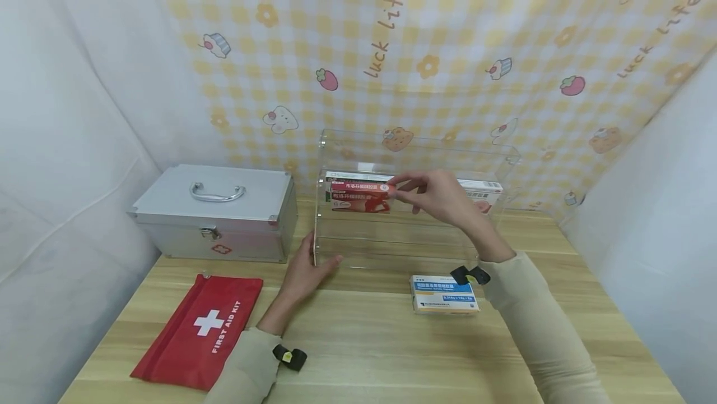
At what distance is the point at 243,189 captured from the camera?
0.503 m

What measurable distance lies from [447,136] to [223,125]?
0.494 m

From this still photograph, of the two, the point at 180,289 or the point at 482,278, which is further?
the point at 180,289

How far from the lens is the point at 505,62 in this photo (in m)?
0.457

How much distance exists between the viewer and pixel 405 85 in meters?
0.471

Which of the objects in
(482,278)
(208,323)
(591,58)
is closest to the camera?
(482,278)

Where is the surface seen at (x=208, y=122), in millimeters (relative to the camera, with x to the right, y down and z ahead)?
(-336, -192, 567)

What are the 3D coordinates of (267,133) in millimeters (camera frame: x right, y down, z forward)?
(-214, -171, 586)

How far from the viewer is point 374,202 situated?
18.02 inches

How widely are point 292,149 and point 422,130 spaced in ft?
0.999

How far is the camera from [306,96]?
1.721 feet

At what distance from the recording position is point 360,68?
45.2 cm

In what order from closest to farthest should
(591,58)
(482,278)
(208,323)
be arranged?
(482,278)
(208,323)
(591,58)

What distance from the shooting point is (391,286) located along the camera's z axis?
55.6 centimetres

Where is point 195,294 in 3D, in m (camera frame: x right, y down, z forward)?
(-0.309, 0.190, 0.482)

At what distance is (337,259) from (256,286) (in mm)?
169

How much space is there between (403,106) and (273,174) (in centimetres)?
30.6

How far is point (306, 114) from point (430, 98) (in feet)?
0.844

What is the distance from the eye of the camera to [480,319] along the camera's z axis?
0.518 m

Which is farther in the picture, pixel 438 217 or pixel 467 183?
pixel 467 183

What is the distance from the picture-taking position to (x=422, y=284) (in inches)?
21.36

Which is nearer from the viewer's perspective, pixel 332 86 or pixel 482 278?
pixel 482 278

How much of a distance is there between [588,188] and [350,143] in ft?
1.962
